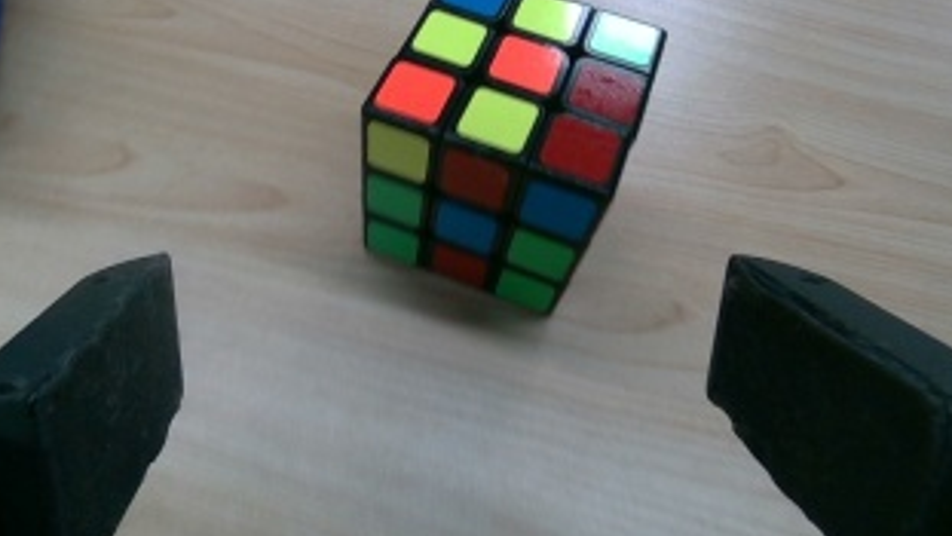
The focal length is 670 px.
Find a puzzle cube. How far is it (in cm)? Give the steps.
Pixel: (500, 142)
Opposite edges: (375, 90), (617, 178)
Size in the image = sqrt((617 - 375)^2 + (178 - 90)^2) = 258 px
Actual size: about 5.6 cm
Distance = focal length * actual size / size in the image = 670 * 5.6 / 258 = 14.5 cm
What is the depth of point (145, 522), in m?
0.15
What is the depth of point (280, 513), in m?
0.15
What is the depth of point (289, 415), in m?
0.17
